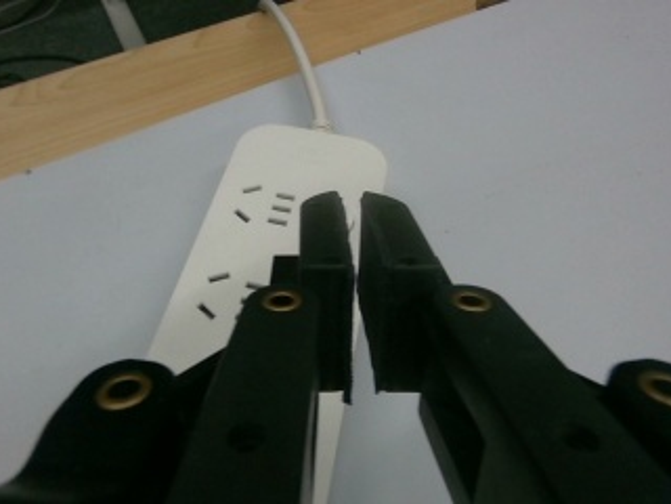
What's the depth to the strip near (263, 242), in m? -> 0.173 m.
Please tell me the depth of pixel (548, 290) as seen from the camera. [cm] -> 20.8 cm.
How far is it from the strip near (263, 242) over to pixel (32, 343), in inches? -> 4.1 in.
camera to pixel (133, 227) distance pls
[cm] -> 21.1 cm.
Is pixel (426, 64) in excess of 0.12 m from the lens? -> Yes.
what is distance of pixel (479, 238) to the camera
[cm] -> 22.1 cm.
